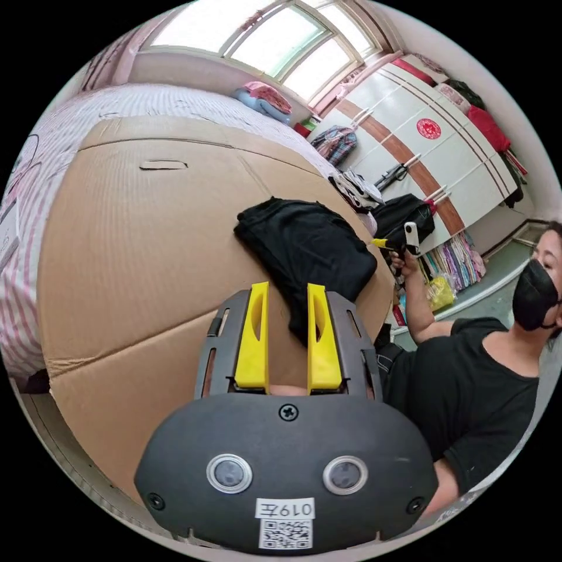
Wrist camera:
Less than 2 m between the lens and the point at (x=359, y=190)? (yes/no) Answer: yes
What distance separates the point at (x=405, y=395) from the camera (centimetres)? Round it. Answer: 26 cm
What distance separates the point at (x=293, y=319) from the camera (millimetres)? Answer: 270 mm
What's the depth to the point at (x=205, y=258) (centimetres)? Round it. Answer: 23 cm
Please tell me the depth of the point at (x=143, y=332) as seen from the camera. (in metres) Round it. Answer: 0.14 m
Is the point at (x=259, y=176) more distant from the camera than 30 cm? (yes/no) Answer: yes
